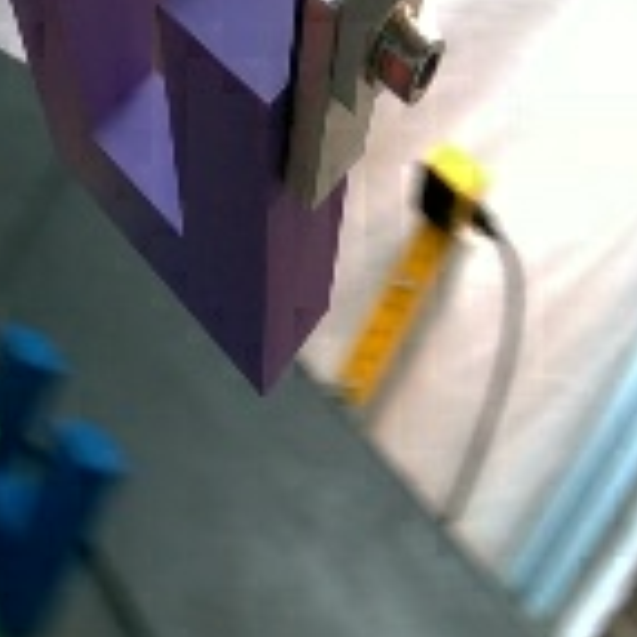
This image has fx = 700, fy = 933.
the spot at column 318, row 158 or the spot at column 291, row 340 farther away: The spot at column 291, row 340
the spot at column 576, row 91–the spot at column 634, row 247 distance: 0.10 m
nearer item, the spot at column 113, row 251 vs the spot at column 296, row 140: The spot at column 296, row 140
sensor-to-spot at column 576, row 91 distance: 0.59 m
the spot at column 184, row 327 z-depth: 0.59 m
